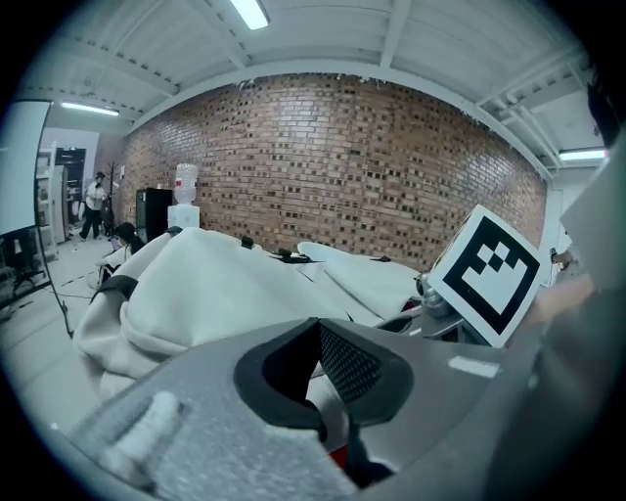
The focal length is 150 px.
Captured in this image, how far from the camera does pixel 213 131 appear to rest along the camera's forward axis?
126.2 centimetres

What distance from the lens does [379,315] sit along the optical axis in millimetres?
255

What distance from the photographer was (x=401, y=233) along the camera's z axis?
1.309 metres

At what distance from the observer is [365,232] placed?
53.28 inches

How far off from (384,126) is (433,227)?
42.85 inches

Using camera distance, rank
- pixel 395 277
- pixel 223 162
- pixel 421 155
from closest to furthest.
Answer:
pixel 395 277 → pixel 421 155 → pixel 223 162

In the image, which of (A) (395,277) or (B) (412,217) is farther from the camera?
(B) (412,217)

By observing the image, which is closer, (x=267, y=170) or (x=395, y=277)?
(x=395, y=277)

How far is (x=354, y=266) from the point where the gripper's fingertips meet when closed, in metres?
0.280

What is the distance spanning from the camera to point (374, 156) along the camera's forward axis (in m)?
1.172

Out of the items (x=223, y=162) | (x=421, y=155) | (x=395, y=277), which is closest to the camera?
(x=395, y=277)

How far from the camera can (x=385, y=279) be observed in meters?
0.305

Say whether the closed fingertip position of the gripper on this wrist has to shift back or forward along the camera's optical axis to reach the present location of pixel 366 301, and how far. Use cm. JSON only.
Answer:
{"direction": "forward", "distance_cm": 17.4}

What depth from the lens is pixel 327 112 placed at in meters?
1.112

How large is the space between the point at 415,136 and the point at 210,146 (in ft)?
7.188

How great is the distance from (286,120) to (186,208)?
1372mm

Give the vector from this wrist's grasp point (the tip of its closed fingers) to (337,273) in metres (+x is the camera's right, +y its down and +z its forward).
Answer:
(0.050, 0.014, 0.264)

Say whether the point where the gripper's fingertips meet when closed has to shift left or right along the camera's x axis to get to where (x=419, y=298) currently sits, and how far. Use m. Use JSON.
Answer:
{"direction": "right", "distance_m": 0.180}

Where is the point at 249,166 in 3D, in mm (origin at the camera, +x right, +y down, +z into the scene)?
(-666, -821, 1327)

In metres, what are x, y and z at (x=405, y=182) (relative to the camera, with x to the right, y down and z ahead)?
(0.837, -0.605, 1.190)

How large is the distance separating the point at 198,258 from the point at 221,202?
5.489 feet

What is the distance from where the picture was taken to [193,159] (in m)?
1.368

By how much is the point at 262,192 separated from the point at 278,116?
797 millimetres

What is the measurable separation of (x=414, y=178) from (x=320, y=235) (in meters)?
1.058

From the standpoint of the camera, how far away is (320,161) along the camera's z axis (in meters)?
1.246

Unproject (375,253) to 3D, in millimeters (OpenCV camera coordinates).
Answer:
(584, 64, 1390)

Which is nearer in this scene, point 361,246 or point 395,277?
point 395,277
